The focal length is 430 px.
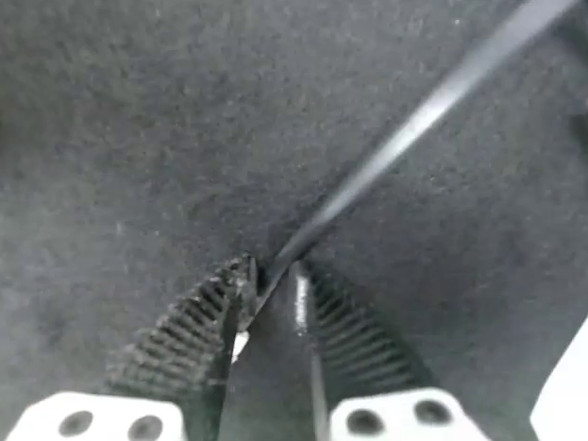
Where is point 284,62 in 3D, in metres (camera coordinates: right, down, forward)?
(-0.002, -0.033, 0.091)

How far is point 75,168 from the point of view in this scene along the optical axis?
0.104 meters

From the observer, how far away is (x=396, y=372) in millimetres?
87

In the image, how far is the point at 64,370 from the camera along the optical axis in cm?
13.3

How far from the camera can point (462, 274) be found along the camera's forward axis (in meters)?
0.109

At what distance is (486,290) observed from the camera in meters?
0.111

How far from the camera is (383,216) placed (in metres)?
0.104

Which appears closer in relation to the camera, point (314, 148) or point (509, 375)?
point (314, 148)

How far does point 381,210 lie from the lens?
0.339ft

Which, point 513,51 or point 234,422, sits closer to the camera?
point 513,51

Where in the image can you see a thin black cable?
[419, 117]

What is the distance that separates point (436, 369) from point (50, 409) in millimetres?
96

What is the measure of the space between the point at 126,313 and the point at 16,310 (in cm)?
3.3

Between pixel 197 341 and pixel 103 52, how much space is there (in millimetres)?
66

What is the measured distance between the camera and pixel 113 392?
8.2cm

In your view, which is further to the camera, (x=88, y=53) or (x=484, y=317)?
(x=484, y=317)

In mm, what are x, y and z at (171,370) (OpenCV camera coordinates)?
(-25, 30, 87)
